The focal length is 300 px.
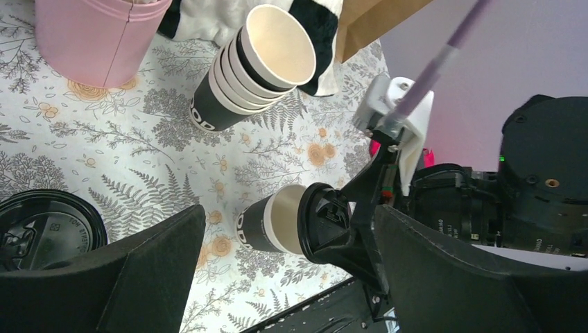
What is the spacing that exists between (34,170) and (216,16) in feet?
0.965

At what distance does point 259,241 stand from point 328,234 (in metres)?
0.095

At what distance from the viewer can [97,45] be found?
286mm

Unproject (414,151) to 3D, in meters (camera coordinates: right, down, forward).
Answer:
(0.080, -0.012, 0.201)

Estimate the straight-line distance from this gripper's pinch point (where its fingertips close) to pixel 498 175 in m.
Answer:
0.128

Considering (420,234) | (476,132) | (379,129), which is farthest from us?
(476,132)

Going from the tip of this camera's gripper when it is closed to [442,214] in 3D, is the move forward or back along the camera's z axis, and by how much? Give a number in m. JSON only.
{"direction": "forward", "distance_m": 0.070}

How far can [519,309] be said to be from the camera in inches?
2.18

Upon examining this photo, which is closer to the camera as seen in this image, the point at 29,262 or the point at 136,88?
the point at 29,262

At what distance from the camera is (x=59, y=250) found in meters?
0.262

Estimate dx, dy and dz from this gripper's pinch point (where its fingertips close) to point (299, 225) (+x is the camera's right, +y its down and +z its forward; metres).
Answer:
(0.007, 0.038, 0.154)

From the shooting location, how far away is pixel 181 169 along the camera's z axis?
39.5 centimetres

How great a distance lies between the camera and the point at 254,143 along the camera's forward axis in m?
0.483

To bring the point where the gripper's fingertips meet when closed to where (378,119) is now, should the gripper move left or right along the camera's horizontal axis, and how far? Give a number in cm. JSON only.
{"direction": "right", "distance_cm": 5.5}

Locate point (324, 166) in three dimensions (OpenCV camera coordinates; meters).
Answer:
(0.055, -0.007, 0.576)

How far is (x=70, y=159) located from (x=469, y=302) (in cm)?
38.1

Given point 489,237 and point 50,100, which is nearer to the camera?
point 489,237

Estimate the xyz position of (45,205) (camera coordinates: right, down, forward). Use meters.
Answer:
(-0.219, 0.031, 0.258)

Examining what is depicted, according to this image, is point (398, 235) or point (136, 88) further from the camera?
point (136, 88)

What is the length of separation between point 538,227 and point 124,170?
395mm

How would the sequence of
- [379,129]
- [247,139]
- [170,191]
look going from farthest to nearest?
[247,139]
[170,191]
[379,129]

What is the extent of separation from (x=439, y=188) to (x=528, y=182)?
8.3cm

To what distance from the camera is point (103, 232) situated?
10.93 inches

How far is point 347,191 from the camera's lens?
340mm

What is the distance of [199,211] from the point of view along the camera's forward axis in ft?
0.460

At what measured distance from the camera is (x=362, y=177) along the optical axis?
0.318 meters

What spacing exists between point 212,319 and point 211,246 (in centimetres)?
9.0
